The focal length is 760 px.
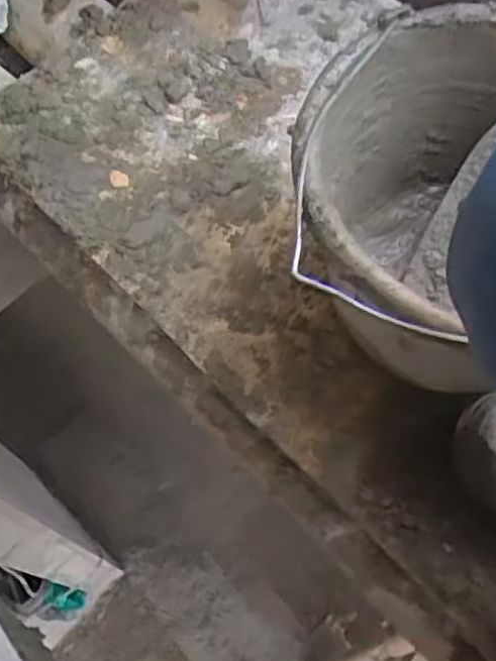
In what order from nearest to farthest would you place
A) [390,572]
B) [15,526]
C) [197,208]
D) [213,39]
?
[390,572] < [197,208] < [213,39] < [15,526]

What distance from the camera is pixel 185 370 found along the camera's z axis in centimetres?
56.4

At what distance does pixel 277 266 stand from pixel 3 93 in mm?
272

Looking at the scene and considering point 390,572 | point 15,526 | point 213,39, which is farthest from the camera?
point 15,526

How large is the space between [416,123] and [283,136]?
0.126 metres

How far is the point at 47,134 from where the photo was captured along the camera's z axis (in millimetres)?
606

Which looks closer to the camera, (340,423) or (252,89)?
(340,423)

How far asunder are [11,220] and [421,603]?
43.3 cm

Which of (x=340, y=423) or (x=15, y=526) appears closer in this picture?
(x=340, y=423)

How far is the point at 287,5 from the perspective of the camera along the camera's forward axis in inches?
26.48

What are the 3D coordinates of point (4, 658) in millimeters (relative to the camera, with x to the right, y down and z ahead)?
(-186, 250, 582)

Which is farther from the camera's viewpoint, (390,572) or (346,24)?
(346,24)

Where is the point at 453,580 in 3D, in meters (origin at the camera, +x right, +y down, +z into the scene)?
(0.129, 0.158, 0.495)

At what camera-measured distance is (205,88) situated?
63.4 cm

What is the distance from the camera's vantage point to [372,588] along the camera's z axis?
1.731ft

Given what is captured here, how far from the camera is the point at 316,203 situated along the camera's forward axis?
15.85 inches

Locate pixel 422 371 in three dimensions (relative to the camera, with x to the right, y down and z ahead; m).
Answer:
(0.111, 0.026, 0.494)

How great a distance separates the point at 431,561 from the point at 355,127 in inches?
11.06

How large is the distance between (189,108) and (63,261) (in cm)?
16.5

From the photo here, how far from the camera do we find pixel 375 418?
0.535 metres

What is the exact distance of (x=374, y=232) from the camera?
1.933 ft

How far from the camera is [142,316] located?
0.569 m

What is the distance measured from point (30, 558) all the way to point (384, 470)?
5.775 ft
